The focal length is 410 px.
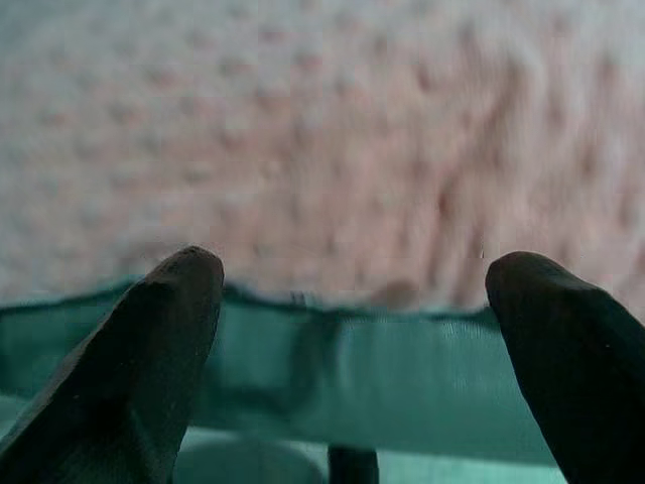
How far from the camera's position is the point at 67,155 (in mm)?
147

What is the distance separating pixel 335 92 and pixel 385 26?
25mm

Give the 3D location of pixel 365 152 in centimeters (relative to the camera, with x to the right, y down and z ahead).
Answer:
(1.2, -2.6, 12.7)

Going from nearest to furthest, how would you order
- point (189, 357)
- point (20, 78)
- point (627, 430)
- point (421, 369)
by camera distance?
point (627, 430) < point (189, 357) < point (20, 78) < point (421, 369)

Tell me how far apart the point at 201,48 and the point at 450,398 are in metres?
0.212

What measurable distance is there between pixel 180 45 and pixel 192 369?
0.383 ft

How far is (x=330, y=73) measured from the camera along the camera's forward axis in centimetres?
13.2

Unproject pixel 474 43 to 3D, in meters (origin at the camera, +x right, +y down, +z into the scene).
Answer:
(0.043, -0.057, 0.120)

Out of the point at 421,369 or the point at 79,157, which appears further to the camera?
the point at 421,369

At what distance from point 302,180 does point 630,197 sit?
96 mm

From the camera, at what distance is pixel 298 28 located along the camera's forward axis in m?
0.138

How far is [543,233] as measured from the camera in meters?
0.122

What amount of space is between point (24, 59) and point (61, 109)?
0.037 metres

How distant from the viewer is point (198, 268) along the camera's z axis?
0.091m

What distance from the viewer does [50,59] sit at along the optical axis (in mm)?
161

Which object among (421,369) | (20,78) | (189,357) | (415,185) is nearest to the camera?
(189,357)

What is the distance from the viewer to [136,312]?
0.069m

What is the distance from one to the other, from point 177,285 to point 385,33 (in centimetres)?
10.0

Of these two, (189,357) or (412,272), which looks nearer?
(189,357)

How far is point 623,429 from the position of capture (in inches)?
2.41

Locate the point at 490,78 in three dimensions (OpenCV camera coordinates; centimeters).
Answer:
(4.8, -4.6, 11.9)

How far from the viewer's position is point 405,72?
0.125m
